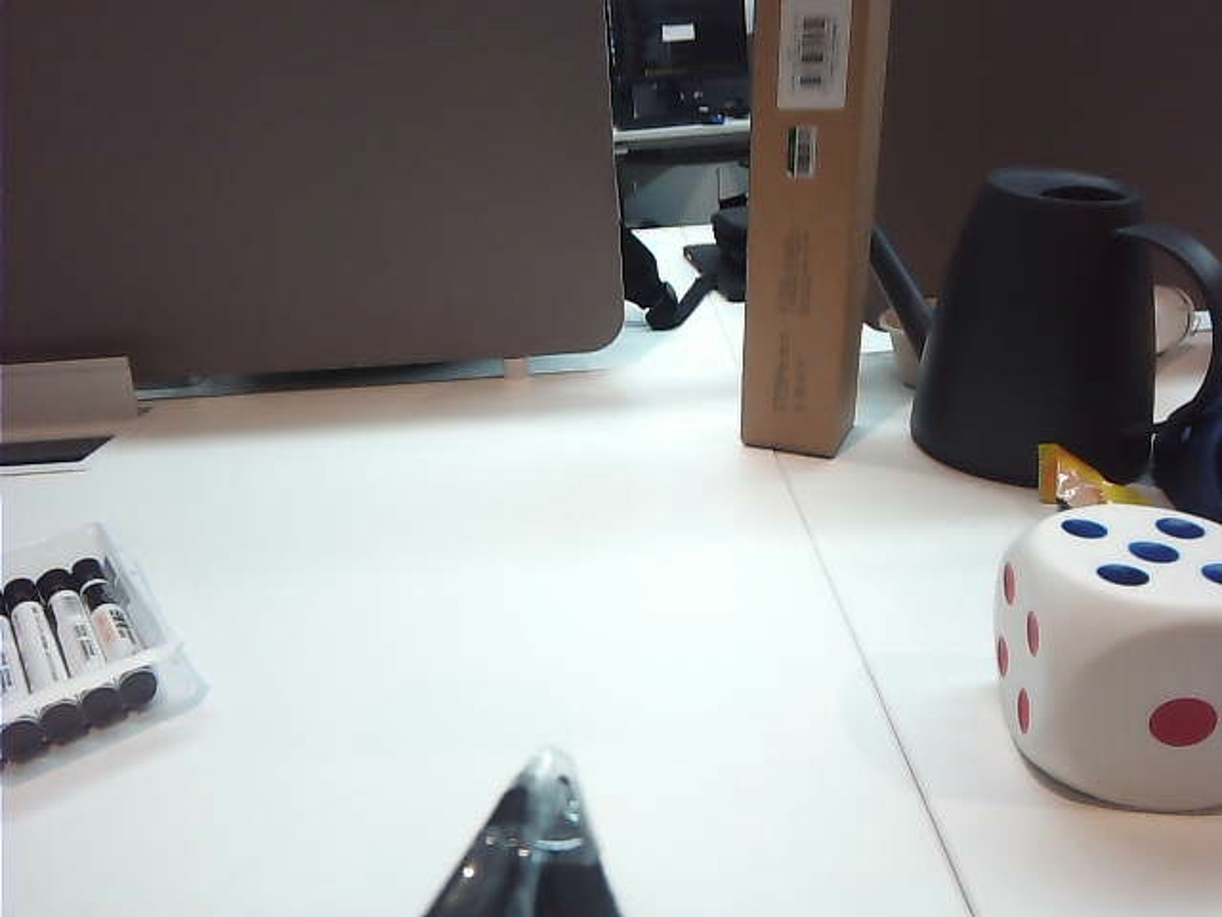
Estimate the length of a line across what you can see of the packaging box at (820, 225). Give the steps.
Actual size ≈ 7.4 cm
Edge pixels: (752, 223), (870, 228)
Size in the image = √((870 − 752)² + (228 − 223)²) = 118 px
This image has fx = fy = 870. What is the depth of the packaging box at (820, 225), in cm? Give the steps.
Distance from the camera = focal length × actual size ÷ size in the image = 870 × 7.4 ÷ 118 = 54.6 cm
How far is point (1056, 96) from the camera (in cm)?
67.2
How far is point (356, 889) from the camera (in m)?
0.29
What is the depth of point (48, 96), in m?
0.66
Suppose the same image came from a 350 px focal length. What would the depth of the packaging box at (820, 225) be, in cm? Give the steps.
Distance from the camera = focal length × actual size ÷ size in the image = 350 × 7.4 ÷ 118 = 21.9 cm
